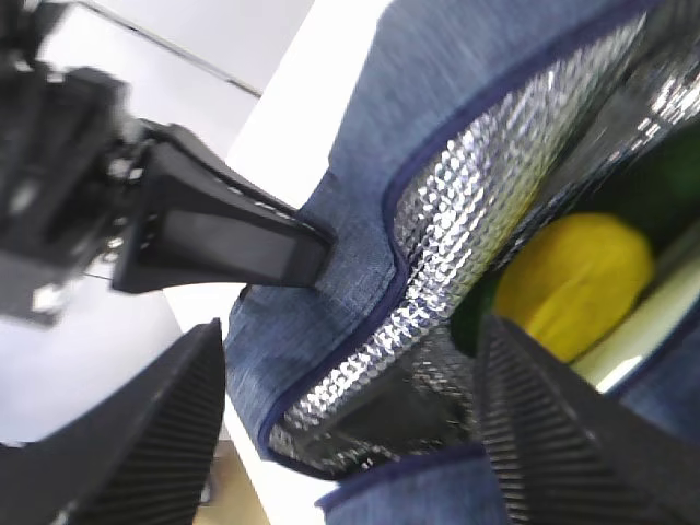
Question for the scene: gripper goes 4 centimetres ahead in its facing direction — is the dark green cucumber seen at (663, 186) still beyond it? True or false?
True.
How far should you strafe to line up with the yellow lemon seen at (574, 279), in cm? Use signs: + is right.
+7.7
Could you tell me the side and height adjustment to line the gripper up with the dark green cucumber seen at (663, 186), in cm? Count right and up as positive.
(+12.7, +0.5)
Is the yellow lemon seen at (574, 279) beyond where the jaws end up after a 10 centimetres advance along their pointing direction? True or false?
False.
